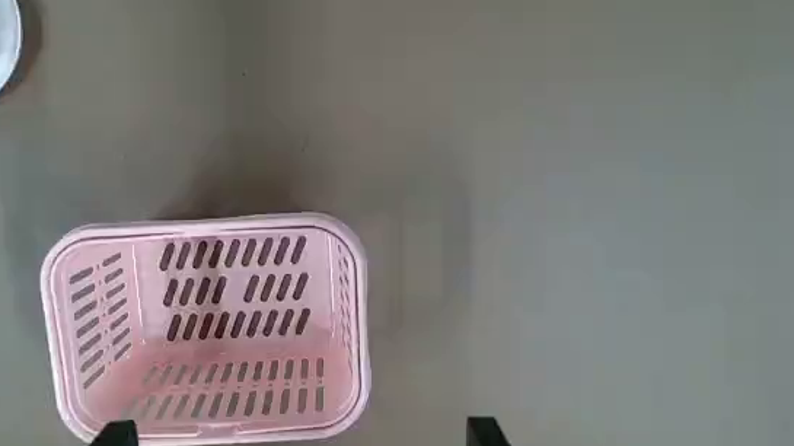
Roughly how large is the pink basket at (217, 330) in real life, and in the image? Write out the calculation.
Real size ≈ 27.3 cm
Edge pixels: (49, 339), (364, 323)
Size in the image = sqrt((364 - 49)^2 + (339 - 323)^2) = 315 px
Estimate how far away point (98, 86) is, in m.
0.595
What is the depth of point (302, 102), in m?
0.598
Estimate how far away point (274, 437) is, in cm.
48.9
